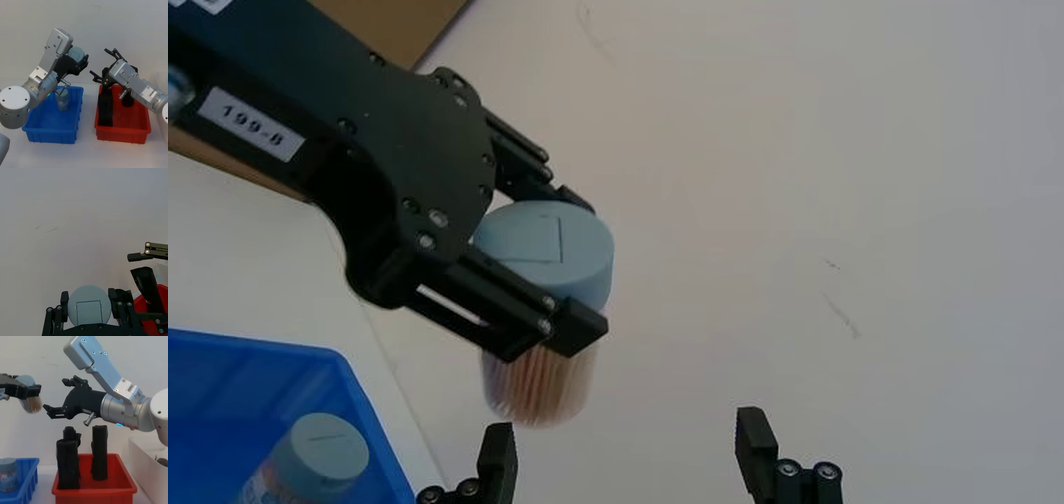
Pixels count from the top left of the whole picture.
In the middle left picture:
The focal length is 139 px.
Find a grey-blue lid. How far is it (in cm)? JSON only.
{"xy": [89, 305], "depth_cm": 16.3}
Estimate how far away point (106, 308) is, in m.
0.16
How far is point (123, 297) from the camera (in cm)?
32.8
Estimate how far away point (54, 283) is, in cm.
41.0
